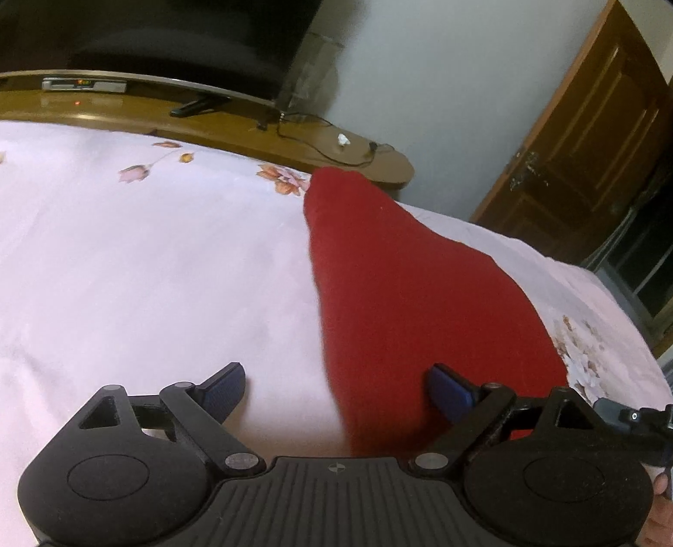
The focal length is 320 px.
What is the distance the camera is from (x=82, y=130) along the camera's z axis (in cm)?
29.4

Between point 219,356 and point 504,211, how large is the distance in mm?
1359

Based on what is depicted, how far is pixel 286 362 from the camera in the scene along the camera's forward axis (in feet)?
0.68

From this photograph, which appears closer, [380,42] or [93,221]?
[93,221]

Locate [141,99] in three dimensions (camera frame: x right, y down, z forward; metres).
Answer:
(-0.482, -0.437, 0.616)

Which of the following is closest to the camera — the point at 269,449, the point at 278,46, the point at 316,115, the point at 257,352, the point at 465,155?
the point at 269,449

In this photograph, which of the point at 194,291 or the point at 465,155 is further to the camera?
the point at 465,155

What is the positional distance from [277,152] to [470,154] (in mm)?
881

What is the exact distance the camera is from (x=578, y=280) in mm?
725

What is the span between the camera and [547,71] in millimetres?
911

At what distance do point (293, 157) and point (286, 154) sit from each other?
0.70 inches

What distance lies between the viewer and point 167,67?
23.05 inches

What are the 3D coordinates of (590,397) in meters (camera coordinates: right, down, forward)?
(0.389, 0.185, 0.358)

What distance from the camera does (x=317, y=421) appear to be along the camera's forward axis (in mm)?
185

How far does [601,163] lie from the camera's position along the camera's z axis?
108.3cm

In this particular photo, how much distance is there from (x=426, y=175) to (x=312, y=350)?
116.8 centimetres

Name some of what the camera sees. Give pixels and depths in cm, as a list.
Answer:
- pink floral bedsheet (120, 272): 19.3 cm

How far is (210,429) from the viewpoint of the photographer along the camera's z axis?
72 millimetres
